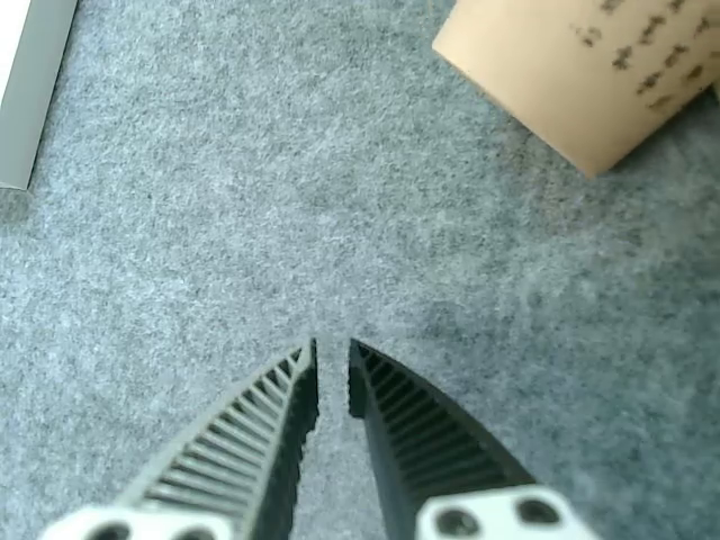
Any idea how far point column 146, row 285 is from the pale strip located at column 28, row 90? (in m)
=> Just about 0.122 m.
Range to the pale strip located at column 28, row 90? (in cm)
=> Depth: 24.0 cm.
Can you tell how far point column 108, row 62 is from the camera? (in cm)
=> That's 23.6 cm.
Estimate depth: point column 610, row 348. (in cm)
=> Around 13.1 cm.
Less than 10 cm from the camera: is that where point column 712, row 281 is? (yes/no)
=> No
